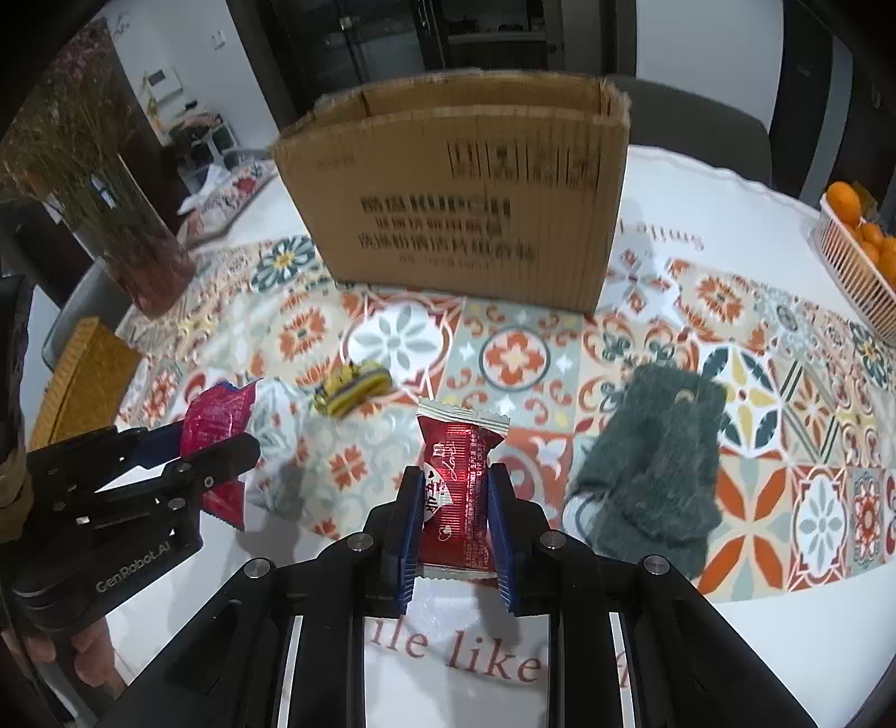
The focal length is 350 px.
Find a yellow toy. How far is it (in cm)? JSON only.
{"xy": [351, 387], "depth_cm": 22.2}
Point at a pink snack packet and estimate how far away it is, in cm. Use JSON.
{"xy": [216, 426], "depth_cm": 13.8}
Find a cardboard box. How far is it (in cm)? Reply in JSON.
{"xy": [465, 196], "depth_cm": 18.2}
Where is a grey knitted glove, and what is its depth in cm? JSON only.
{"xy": [650, 465], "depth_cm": 14.0}
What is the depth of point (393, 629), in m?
0.163
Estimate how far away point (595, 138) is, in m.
0.124
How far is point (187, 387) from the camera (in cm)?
28.4
